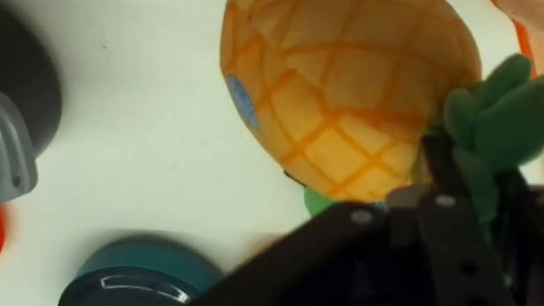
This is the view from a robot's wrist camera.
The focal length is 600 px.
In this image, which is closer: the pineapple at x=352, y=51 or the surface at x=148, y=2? The pineapple at x=352, y=51.
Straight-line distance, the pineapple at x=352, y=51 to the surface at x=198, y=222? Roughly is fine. 25 centimeters.
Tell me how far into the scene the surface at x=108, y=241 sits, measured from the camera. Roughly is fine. 41 centimeters.
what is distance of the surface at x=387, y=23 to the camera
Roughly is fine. 17 centimeters.
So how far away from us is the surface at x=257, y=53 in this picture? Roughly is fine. 18 centimeters.
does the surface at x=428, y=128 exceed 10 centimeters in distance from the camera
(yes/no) Yes.
